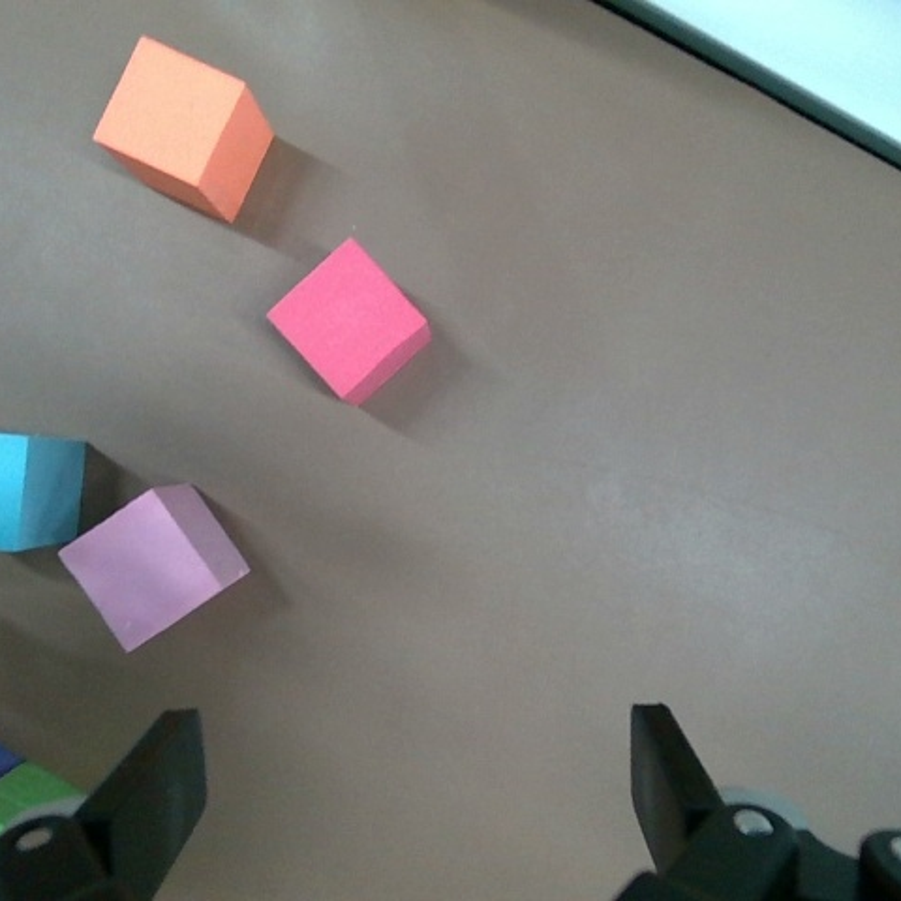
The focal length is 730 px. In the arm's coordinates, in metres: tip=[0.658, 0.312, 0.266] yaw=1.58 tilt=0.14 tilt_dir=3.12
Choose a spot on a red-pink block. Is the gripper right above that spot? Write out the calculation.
Red-pink block: pixel (346, 318)
Spot straight below the gripper: (442, 564)
Offset right in the picture ~ -0.047 m
Offset up in the picture ~ 0.134 m
Picture right, in the arm's axes = (cos(yaw), sin(yaw)) = (cos(1.58), sin(1.58)) = (-0.009, 1.000)
Picture up, in the arm's axes = (-sin(yaw), cos(yaw)) = (-1.000, -0.009)
Move = offset right * picture right + offset up * picture up = -0.047 * (-0.009, 1.000) + 0.134 * (-1.000, -0.009) = (-0.134, -0.048) m
Goal = tip + move = (0.658, 0.312) + (-0.134, -0.048) = (0.524, 0.264) m
Distance to move = sqrt((-0.134)**2 + (-0.048)**2) = 0.142 m
Lined up (within 0.02 m)? 0.142 >= 0.02, so no
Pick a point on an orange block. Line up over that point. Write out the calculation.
Orange block: pixel (184, 122)
Spot straight below the gripper: (442, 564)
Offset right in the picture ~ -0.128 m
Offset up in the picture ~ 0.236 m
Picture right, in the arm's axes = (cos(yaw), sin(yaw)) = (cos(1.58), sin(1.58)) = (-0.009, 1.000)
Picture up, in the arm's axes = (-sin(yaw), cos(yaw)) = (-1.000, -0.009)
Move = offset right * picture right + offset up * picture up = -0.128 * (-0.009, 1.000) + 0.236 * (-1.000, -0.009) = (-0.235, -0.130) m
Goal = tip + move = (0.658, 0.312) + (-0.235, -0.130) = (0.423, 0.182) m
Distance to move = sqrt((-0.235)**2 + (-0.130)**2) = 0.269 m
Already lined up (within 0.02 m)? 0.269 >= 0.02, so no
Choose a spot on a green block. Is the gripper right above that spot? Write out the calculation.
Green block: pixel (30, 787)
Spot straight below the gripper: (442, 564)
Offset right in the picture ~ -0.234 m
Offset up in the picture ~ -0.121 m
Picture right, in the arm's axes = (cos(yaw), sin(yaw)) = (cos(1.58), sin(1.58)) = (-0.009, 1.000)
Picture up, in the arm's axes = (-sin(yaw), cos(yaw)) = (-1.000, -0.009)
Move = offset right * picture right + offset up * picture up = -0.234 * (-0.009, 1.000) + (-0.121) * (-1.000, -0.009) = (0.123, -0.233) m
Goal = tip + move = (0.658, 0.312) + (0.123, -0.233) = (0.781, 0.079) m
Distance to move = sqrt(0.123**2 + (-0.233)**2) = 0.263 m
Lined up (within 0.02 m)? 0.263 >= 0.02, so no
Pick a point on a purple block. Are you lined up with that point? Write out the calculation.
Purple block: pixel (158, 558)
Spot straight below the gripper: (442, 564)
Offset right in the picture ~ -0.144 m
Offset up in the picture ~ 0.012 m
Picture right, in the arm's axes = (cos(yaw), sin(yaw)) = (cos(1.58), sin(1.58)) = (-0.009, 1.000)
Picture up, in the arm's axes = (-sin(yaw), cos(yaw)) = (-1.000, -0.009)
Move = offset right * picture right + offset up * picture up = -0.144 * (-0.009, 1.000) + 0.012 * (-1.000, -0.009) = (-0.011, -0.144) m
Goal = tip + move = (0.658, 0.312) + (-0.011, -0.144) = (0.647, 0.168) m
Distance to move = sqrt((-0.011)**2 + (-0.144)**2) = 0.144 m
Lined up (within 0.02 m)? 0.144 >= 0.02, so no
